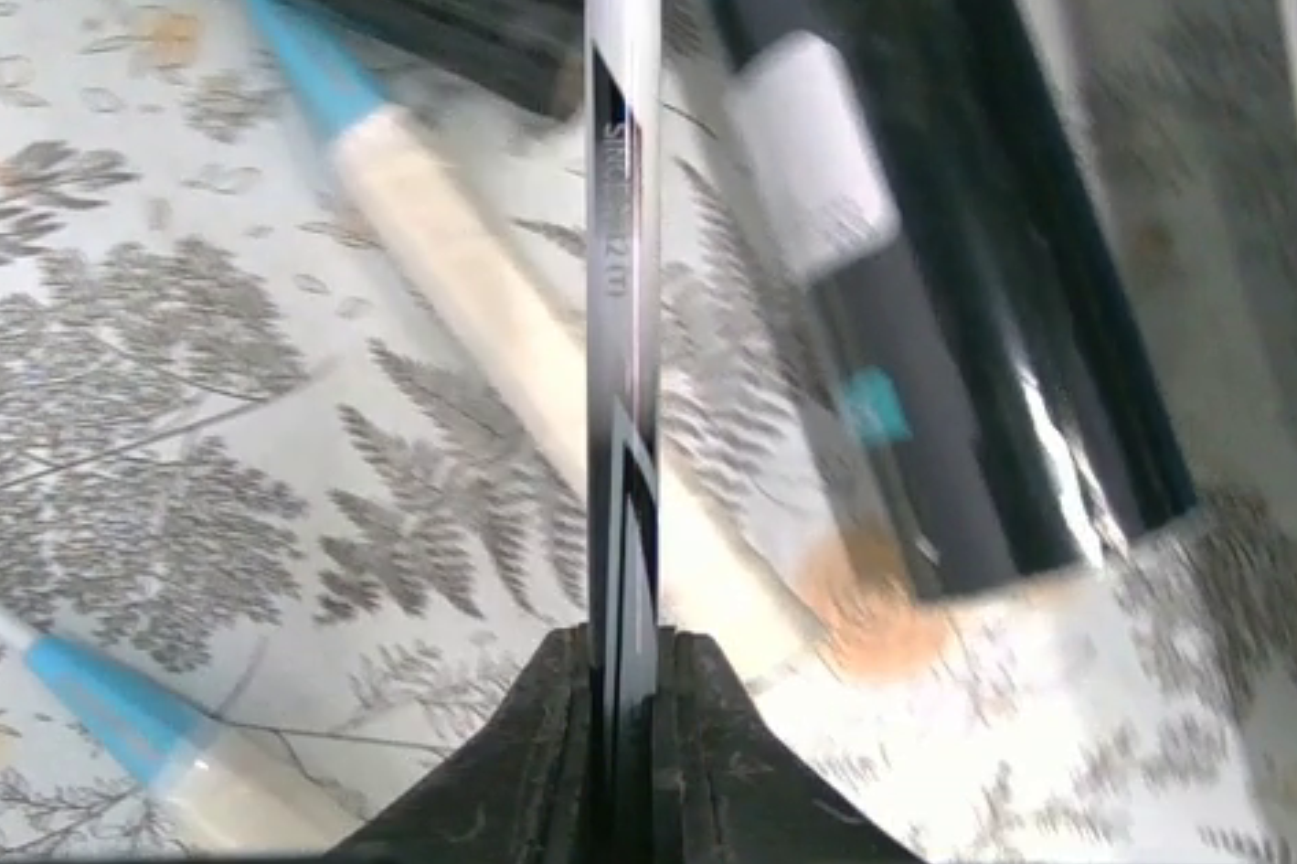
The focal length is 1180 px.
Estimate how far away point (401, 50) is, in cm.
29.1
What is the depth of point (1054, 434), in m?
0.233
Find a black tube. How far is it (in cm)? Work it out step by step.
Location: (898, 127)
Edge pixels: (778, 241), (1064, 135)
Size in the image = sqrt((1064 - 778)^2 + (241 - 135)^2) = 305 px
True size: about 6.3 cm
Depth = focal length * true size / size in the image = 1180 * 6.3 / 305 = 24.4 cm
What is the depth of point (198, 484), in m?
0.290
